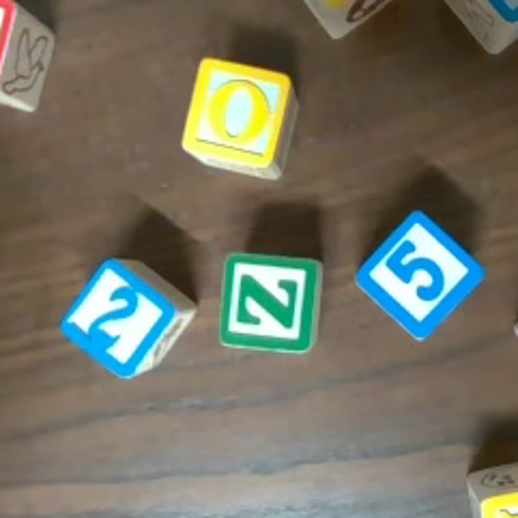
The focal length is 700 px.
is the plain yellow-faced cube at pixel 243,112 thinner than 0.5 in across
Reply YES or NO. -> NO
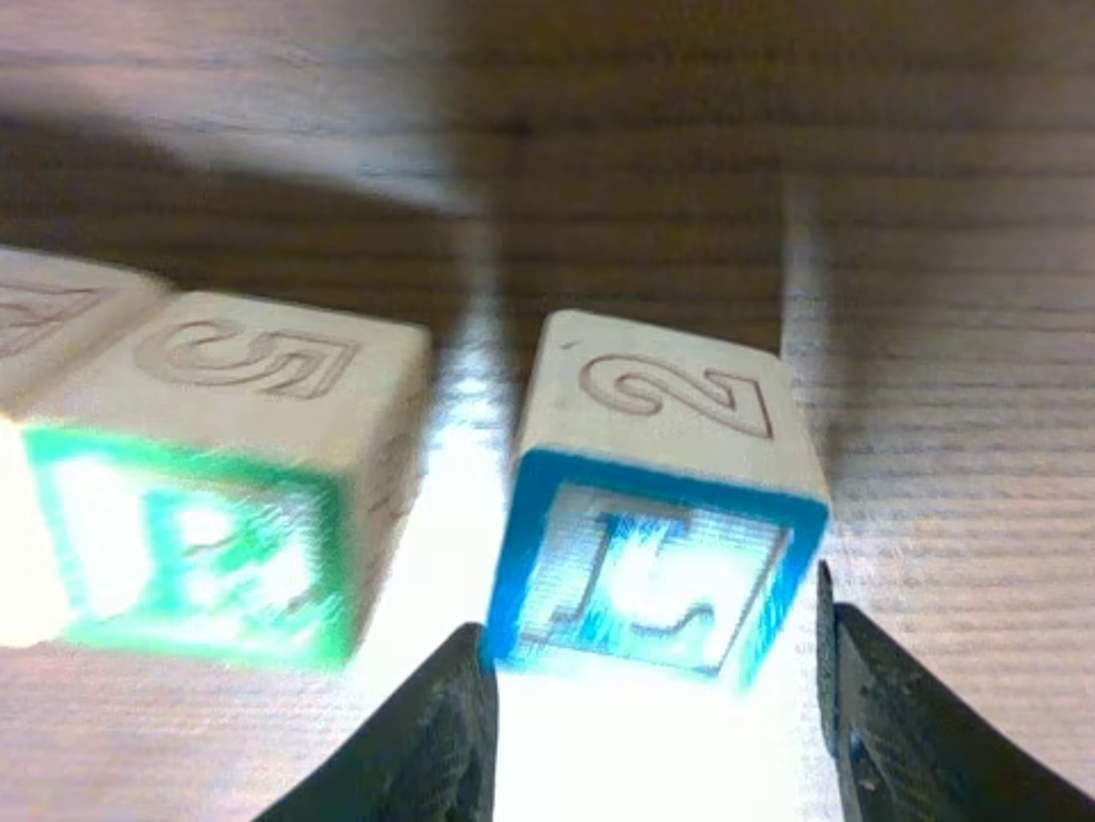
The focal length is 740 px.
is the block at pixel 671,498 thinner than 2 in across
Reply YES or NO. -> YES
